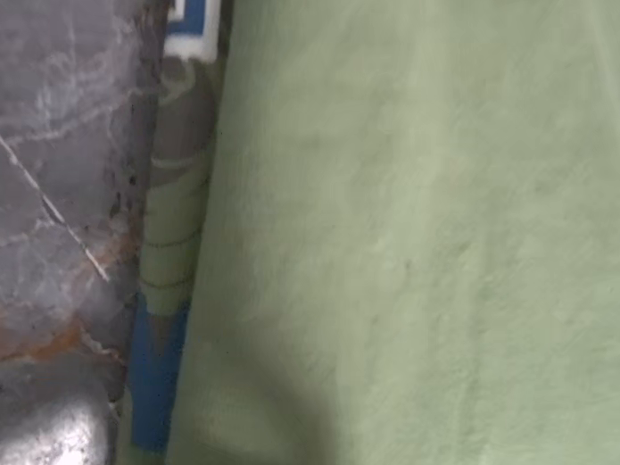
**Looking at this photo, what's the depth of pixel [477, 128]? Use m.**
Around 0.120 metres.

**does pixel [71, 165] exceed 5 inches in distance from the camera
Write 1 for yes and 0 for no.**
0

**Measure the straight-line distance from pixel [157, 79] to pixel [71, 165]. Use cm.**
roughly 2.1 centimetres

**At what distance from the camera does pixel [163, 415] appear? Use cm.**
Somewhere near 10.6 centimetres.

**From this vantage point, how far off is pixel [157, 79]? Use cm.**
10.3 centimetres.

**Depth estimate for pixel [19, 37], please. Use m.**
It's roughly 0.087 metres from the lens.

